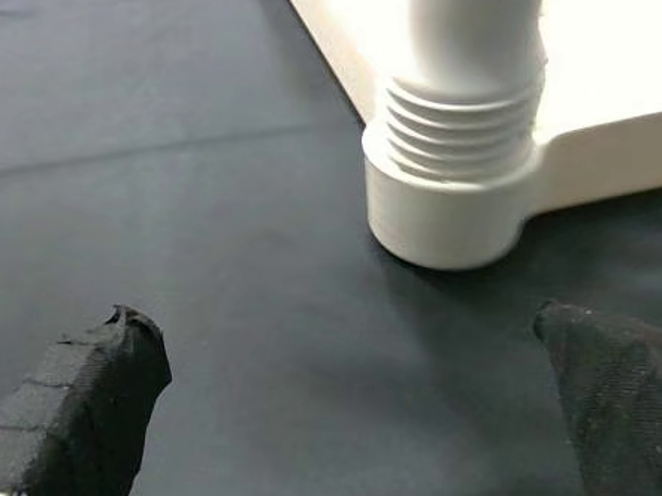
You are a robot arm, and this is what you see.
Operator: What distance is pixel (163,275) from the camera at?
Robot: Close to 8.2 inches.
Operator: In the actual world, pixel (57,88) is how far from pixel (278,377)?
Robot: About 9.2 inches.
Operator: How far is pixel (69,398) away from pixel (396,215)?
Robot: approx 5.2 inches
Operator: Find the real distance, not the image one, between pixel (455,102) and pixel (591,489).
Robot: Looks like 3.8 inches.
Operator: So how far away from us is pixel (278,377) in this picture?
Robot: Roughly 6.8 inches from the viewpoint.
Operator: Of pixel (396,215) and pixel (57,88), which has the smaller depth?
Robot: That's pixel (396,215).
